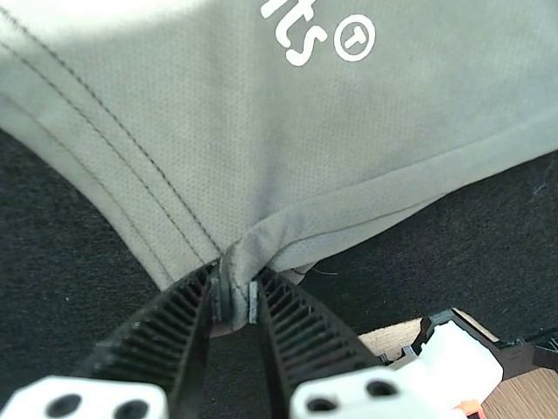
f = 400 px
Input: Camera-to-surface at 14,254 range? No need to be exact.
Output: 140 millimeters
Input: camera to the surface at 423,192 distance pls
No need to be exact.
Output: 159 millimeters
Input: From where this photo was taken, how far away is the surface at 494,249? No need to be exact.
Output: 183 millimeters
Input: what is distance of the surface at 132,118 to the camera
No need to be exact.
Output: 137 millimeters
Input: distance from camera to the surface at 50,338? No need to be exact.
Output: 160 millimeters
Input: i need the depth for the surface at 167,376
No need to be exact.
Output: 91 millimeters
